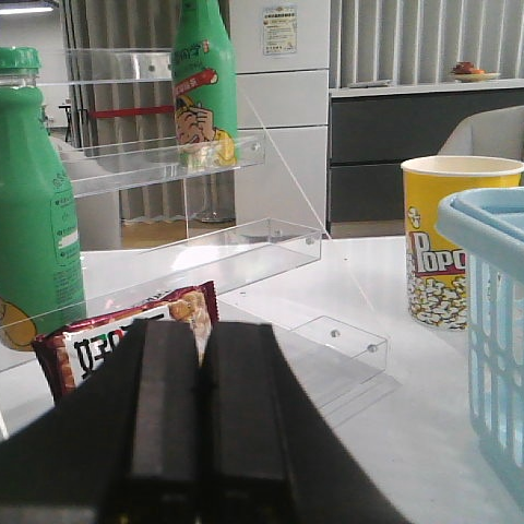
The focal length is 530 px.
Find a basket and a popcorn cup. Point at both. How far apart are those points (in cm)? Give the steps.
Basket: pixel (499, 226), depth ~ 31.4 cm
Popcorn cup: pixel (436, 264), depth ~ 57.8 cm
Gap in the image plane ~ 8.6 cm
Depth gap = 57.8 - 31.4 = 26.4 cm
Total distance = sqrt(gap in the image plane**2 + depth gap**2) = sqrt(8.6**2 + 26.4**2) = 27.8 cm
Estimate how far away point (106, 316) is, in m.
0.370
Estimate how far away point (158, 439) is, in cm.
7.7
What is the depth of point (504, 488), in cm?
36.6
